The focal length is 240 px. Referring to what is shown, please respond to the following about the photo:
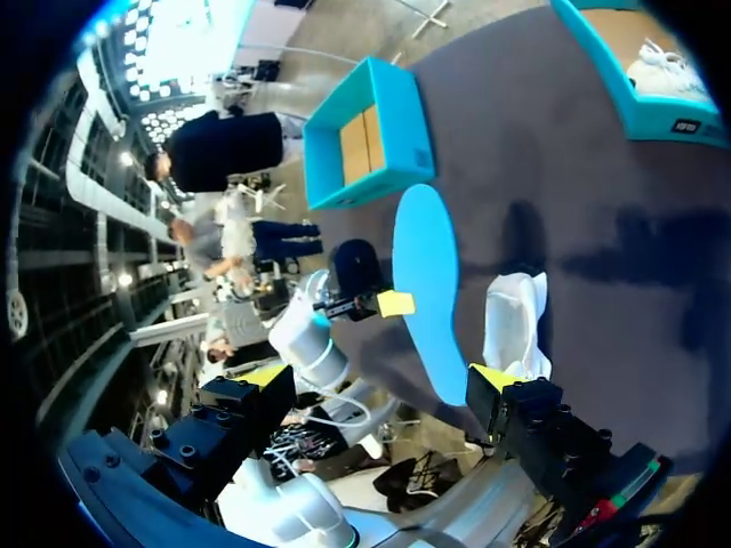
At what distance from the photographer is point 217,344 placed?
9.010ft

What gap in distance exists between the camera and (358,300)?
0.31 m

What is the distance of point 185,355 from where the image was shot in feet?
15.11

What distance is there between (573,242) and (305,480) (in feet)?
2.15

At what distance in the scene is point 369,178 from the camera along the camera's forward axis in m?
0.44

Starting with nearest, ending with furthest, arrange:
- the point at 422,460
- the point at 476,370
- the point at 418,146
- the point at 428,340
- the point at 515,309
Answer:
the point at 476,370 < the point at 428,340 < the point at 515,309 < the point at 418,146 < the point at 422,460

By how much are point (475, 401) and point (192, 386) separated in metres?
7.34

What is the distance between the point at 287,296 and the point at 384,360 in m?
2.13

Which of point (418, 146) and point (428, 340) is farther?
point (418, 146)

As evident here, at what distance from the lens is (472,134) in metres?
0.38

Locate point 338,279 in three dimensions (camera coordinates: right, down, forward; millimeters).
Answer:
(-59, -2, 328)

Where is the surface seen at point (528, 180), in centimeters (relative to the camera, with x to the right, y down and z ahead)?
(24.9, -16.9, 32.8)

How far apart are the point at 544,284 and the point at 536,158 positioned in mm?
216

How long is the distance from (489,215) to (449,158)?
149mm

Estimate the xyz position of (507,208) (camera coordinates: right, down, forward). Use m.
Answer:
(0.224, -0.129, 0.372)

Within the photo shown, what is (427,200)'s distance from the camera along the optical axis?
20.8cm

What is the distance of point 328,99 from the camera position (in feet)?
1.64

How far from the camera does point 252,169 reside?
3.957 feet

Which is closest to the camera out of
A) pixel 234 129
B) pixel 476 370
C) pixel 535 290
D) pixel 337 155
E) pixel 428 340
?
pixel 476 370

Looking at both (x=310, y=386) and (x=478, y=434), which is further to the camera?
(x=478, y=434)

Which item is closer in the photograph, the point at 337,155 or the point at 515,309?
the point at 515,309

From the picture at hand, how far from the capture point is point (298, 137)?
1261 mm

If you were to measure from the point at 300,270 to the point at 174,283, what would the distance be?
446.3cm
